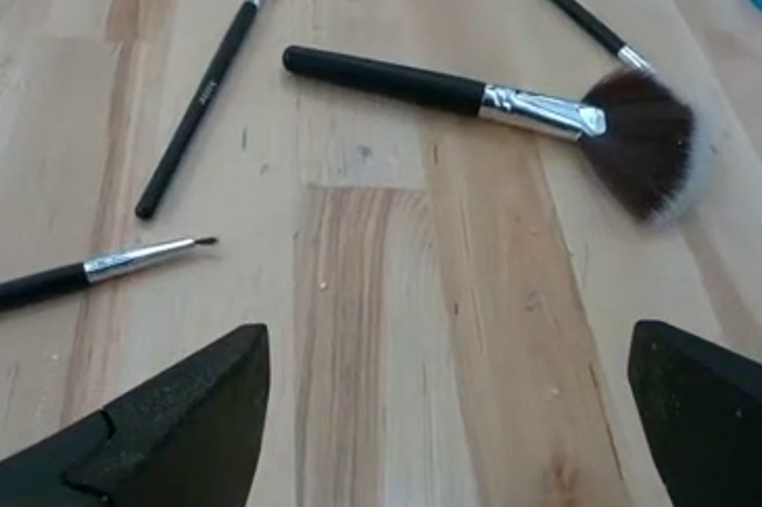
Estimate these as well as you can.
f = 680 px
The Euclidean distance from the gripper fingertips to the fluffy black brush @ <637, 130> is 154 millimetres.
